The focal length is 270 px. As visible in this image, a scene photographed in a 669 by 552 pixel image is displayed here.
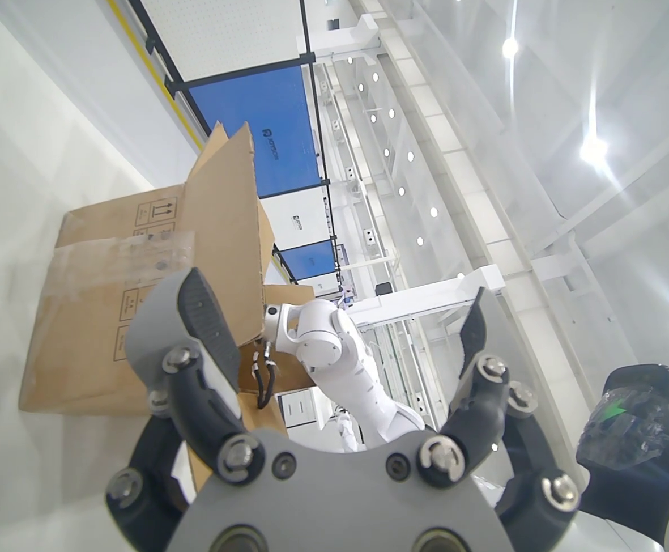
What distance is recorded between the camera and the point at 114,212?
1.052 feet

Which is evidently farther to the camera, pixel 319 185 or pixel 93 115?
pixel 319 185

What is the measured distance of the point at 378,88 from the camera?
6.89 metres

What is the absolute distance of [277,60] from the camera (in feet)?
6.65

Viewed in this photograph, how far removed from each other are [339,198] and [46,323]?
22.620 feet

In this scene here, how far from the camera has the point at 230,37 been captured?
1837 millimetres

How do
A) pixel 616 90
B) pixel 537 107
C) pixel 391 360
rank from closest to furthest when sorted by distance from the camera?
pixel 616 90, pixel 537 107, pixel 391 360

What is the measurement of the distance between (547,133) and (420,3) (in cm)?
393.1

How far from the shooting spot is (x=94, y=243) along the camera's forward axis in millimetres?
256

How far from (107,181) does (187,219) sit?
23.9cm

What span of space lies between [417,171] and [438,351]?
434.5 centimetres

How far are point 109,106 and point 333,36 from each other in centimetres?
655.2

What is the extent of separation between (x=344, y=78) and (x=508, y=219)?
19.426 feet

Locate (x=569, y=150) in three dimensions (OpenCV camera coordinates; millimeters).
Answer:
(3279, -1758, 3516)

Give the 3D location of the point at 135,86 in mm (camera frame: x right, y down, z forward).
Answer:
(-1219, -1157, 1582)

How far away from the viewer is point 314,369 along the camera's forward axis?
463mm

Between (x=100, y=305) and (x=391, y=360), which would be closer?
(x=100, y=305)

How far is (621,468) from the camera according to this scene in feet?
1.14

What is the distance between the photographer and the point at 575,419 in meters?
3.77

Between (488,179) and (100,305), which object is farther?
(488,179)

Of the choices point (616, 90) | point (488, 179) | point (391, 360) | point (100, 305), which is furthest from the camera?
point (391, 360)

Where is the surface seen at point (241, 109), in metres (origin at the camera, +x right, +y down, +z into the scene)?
(-0.807, -1.438, 2.295)

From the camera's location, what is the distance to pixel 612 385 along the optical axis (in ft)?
1.54
